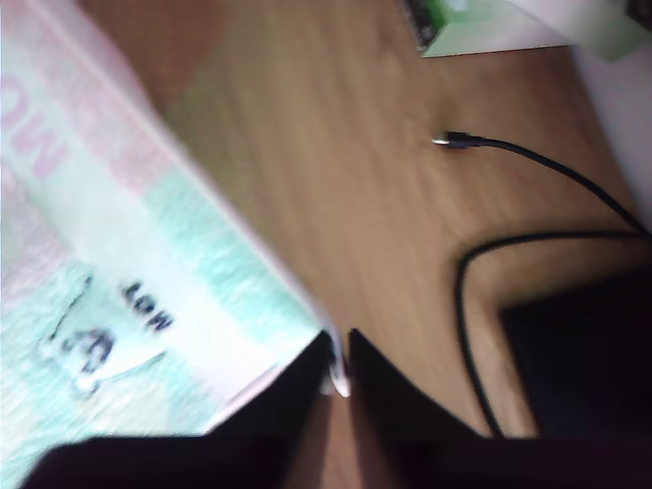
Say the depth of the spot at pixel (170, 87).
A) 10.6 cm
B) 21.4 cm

B) 21.4 cm

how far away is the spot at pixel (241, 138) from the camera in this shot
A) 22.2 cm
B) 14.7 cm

A) 22.2 cm

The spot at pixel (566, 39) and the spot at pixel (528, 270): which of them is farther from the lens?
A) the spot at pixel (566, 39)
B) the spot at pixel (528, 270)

A) the spot at pixel (566, 39)

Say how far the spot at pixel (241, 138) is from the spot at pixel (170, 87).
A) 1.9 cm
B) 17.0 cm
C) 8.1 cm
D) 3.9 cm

D) 3.9 cm

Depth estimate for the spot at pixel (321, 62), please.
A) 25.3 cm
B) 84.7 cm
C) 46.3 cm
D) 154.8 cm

A) 25.3 cm

